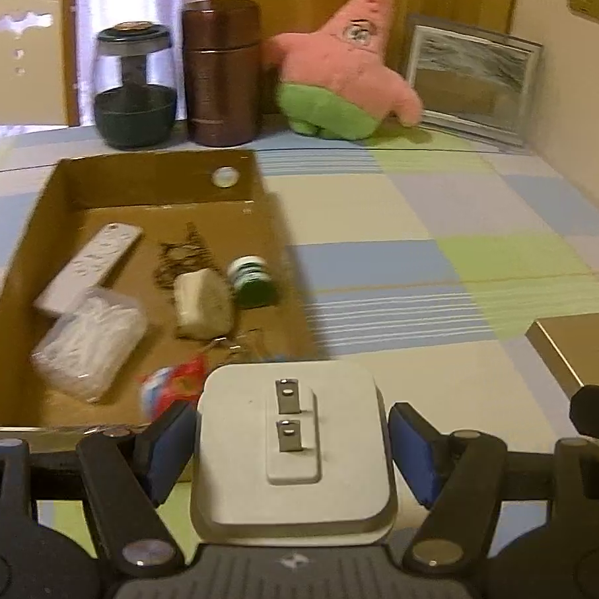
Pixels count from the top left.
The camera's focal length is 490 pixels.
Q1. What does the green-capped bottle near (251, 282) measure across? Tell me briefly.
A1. Edge to edge, the green-capped bottle near (251, 282) spans 1.4 inches.

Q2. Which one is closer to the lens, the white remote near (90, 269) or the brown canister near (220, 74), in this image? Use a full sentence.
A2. The nearer to the camera, of the white remote near (90, 269) and the brown canister near (220, 74), is the white remote.

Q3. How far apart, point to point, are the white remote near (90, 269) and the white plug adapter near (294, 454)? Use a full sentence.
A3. Between the white remote near (90, 269) and the white plug adapter near (294, 454), the distance is 13.2 inches.

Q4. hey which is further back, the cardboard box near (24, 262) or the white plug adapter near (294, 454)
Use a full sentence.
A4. In terms of distance to the camera, between the cardboard box near (24, 262) and the white plug adapter near (294, 454) the larger belongs to the cardboard box.

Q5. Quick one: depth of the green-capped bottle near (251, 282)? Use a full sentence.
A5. The z-distance from the camera to the green-capped bottle near (251, 282) is 15.5 inches.

